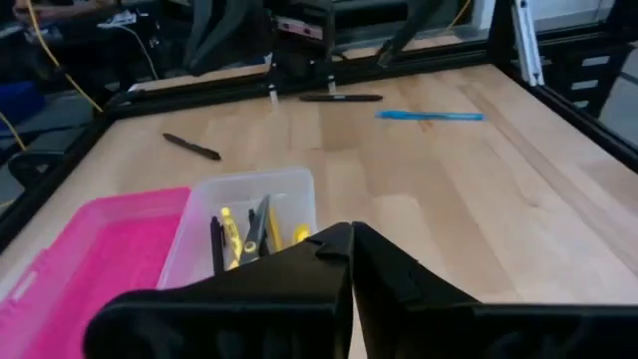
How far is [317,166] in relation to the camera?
41.7 cm

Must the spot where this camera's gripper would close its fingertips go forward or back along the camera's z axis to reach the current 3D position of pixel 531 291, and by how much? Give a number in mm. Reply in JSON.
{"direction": "forward", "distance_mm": 147}

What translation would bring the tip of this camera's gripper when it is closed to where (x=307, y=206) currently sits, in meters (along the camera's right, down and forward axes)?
(-0.026, 0.007, 0.240)

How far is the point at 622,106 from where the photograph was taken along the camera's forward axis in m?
1.807

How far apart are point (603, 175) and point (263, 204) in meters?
0.367

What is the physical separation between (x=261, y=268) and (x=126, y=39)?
2.025m

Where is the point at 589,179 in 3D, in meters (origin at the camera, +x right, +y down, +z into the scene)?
(0.284, -0.003, 0.339)

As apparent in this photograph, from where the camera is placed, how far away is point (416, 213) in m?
0.334

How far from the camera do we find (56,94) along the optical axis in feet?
9.515

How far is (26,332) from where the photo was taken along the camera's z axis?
0.903ft

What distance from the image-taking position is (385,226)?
32.5 cm

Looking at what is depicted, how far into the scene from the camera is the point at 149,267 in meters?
0.322

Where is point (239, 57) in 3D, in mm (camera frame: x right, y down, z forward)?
(-73, -111, 286)

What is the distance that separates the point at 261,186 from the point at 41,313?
231 millimetres

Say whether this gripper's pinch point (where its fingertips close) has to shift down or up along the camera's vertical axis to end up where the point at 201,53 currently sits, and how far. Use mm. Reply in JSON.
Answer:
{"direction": "up", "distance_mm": 124}

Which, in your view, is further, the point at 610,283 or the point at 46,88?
the point at 46,88

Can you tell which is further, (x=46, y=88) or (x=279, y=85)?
(x=46, y=88)

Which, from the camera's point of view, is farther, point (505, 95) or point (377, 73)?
point (377, 73)

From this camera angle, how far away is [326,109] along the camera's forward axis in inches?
20.85

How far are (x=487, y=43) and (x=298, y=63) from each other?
345mm

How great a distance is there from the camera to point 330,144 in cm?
45.1

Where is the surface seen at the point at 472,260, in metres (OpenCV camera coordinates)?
(0.133, 0.069, 0.284)

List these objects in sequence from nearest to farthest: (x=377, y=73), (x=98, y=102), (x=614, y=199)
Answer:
(x=614, y=199)
(x=377, y=73)
(x=98, y=102)

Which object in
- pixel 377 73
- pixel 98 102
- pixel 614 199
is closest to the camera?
pixel 614 199

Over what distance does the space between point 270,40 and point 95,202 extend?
0.274 meters

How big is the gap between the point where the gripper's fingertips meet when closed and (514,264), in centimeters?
23.3

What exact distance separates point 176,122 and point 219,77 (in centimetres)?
16.5
